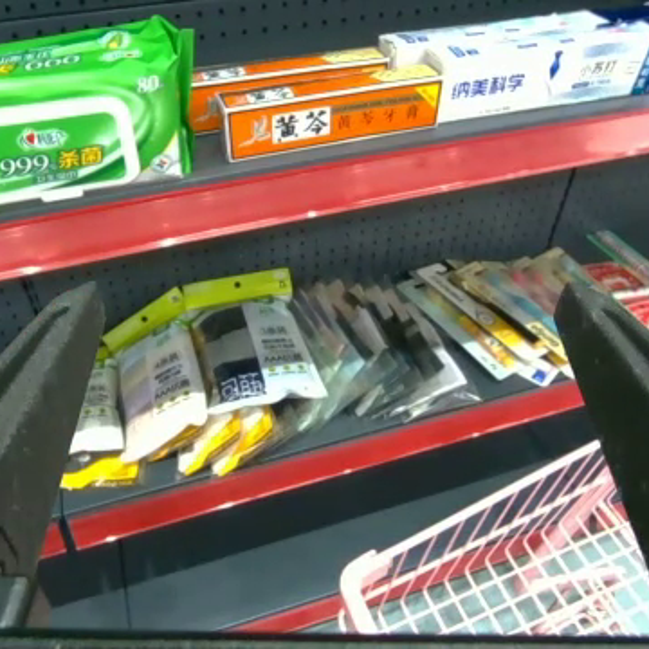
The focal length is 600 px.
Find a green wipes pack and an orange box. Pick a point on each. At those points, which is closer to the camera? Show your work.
Green wipes pack: at (44, 118), depth: about 37.5 cm
Orange box: at (285, 118), depth: about 46.0 cm
Depths: 37.5 < 46.0
Closer: green wipes pack
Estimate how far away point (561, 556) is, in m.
1.077
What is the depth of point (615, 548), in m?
1.107
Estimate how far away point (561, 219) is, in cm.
100.4
